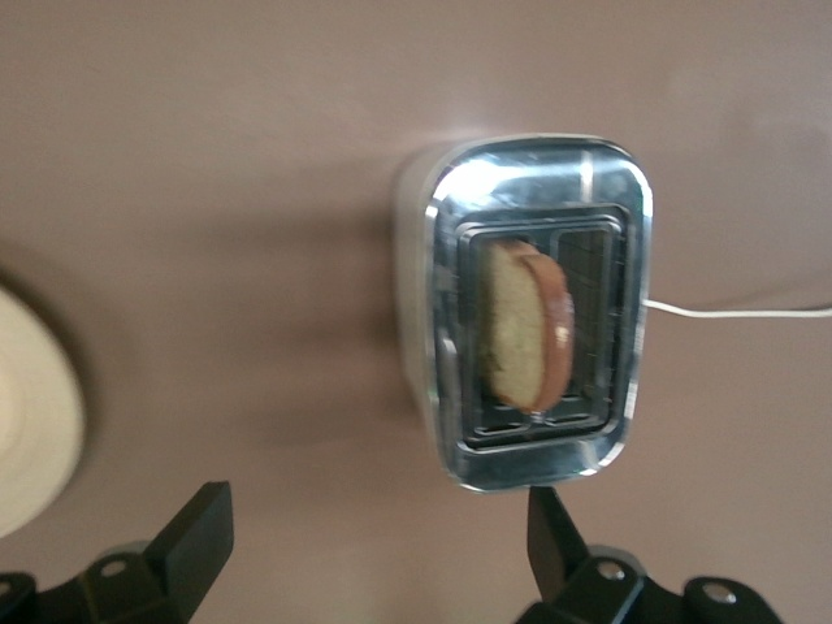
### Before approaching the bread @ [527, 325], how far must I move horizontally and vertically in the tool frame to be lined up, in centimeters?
right 7.6 cm and up 3.7 cm

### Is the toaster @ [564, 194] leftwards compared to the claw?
no

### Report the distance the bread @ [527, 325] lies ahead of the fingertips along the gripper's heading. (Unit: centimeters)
around 13.8 cm

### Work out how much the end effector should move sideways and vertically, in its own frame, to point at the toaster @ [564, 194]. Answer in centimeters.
right 10.3 cm and up 11.6 cm

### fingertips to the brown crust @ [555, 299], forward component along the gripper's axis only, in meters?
around 0.124 m

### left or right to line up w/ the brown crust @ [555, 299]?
right

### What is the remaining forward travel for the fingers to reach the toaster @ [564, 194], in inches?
around 6.4 in

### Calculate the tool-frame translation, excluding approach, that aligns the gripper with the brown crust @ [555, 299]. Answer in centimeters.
right 8.8 cm and up 5.4 cm

